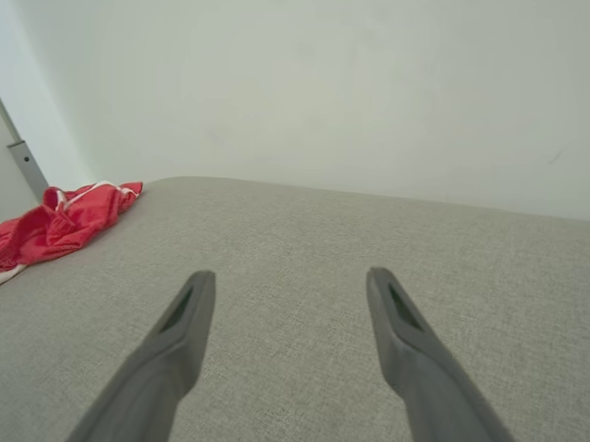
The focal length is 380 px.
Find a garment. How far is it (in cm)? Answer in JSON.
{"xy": [40, 234], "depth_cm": 42.4}
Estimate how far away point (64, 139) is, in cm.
107.5
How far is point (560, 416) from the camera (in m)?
0.180
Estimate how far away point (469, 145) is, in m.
0.499
